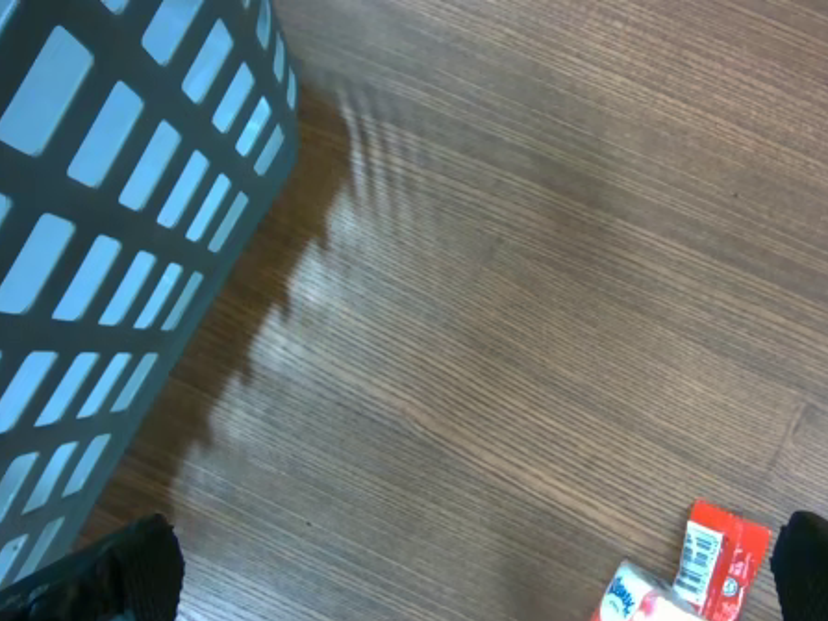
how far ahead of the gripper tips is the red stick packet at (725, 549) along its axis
12.9 centimetres.
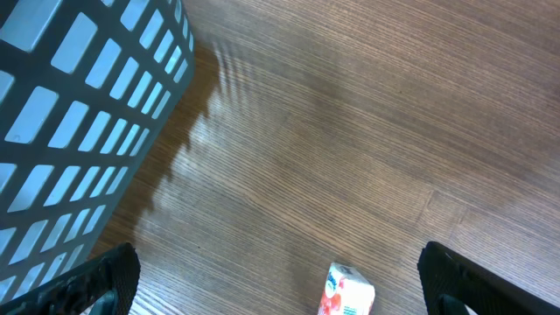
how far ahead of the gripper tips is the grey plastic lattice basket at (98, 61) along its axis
7.9 centimetres.
